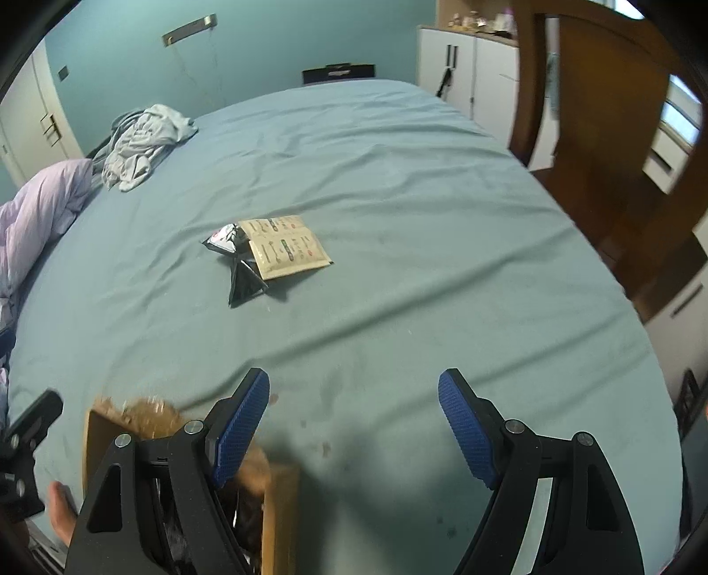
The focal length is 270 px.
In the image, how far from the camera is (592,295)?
19.5 cm

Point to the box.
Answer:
(283, 509)

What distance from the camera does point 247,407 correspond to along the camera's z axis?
85mm

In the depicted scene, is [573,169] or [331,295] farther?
[573,169]

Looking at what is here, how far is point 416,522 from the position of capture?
115 mm

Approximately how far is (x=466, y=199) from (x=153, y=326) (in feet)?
1.29

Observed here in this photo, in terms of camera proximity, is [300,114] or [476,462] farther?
[300,114]

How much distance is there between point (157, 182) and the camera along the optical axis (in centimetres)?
41.7

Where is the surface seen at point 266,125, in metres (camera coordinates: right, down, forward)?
(-0.189, -0.387, 0.480)

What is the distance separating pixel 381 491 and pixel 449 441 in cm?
4.9

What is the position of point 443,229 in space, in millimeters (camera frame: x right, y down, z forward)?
(95, -82, 280)

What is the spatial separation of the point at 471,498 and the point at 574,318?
17.0cm

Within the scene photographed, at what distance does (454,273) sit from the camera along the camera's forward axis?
230 millimetres

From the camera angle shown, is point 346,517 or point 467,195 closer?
point 346,517

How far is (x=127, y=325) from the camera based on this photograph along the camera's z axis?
0.22 meters

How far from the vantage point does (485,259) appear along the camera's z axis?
0.791 feet

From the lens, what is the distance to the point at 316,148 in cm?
40.0

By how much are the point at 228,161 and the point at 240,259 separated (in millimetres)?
297
